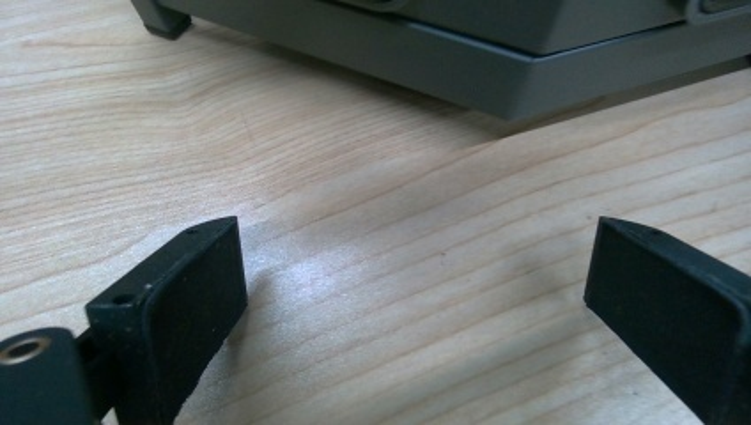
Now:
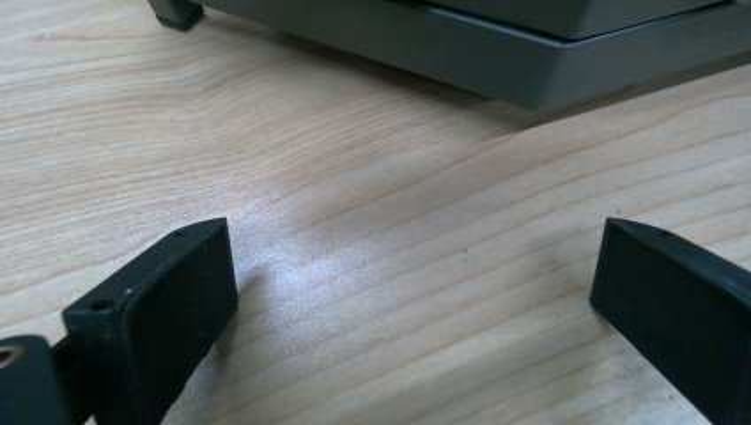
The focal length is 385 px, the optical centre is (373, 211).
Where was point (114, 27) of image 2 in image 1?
[102, 34]
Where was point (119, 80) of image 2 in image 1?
[106, 87]
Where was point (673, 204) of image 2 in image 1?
[641, 210]
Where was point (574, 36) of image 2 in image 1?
[542, 51]
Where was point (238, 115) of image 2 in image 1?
[224, 122]
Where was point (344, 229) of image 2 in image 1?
[326, 233]
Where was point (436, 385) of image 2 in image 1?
[413, 383]
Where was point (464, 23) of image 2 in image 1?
[440, 38]
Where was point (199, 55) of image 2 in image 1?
[186, 63]
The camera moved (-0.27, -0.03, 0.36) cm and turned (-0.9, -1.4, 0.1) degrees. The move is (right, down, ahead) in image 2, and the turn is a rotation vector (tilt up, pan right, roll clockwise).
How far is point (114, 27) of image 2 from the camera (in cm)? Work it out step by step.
In image 1: (102, 34)
Lens distortion: small
Without the rotation = (102, 34) rotated by (0.9, 1.4, -0.1) degrees = (114, 30)
Parallax in y = 30 - 27 = 3 px, too small to triangulate
Depth ≈ 14.1 cm
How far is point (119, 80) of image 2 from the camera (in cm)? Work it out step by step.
In image 1: (106, 87)
Lens distortion: small
Without the rotation = (106, 87) rotated by (0.9, 1.4, -0.1) degrees = (118, 83)
Parallax in y = 83 - 80 = 3 px, too small to triangulate
Depth ≈ 13.0 cm
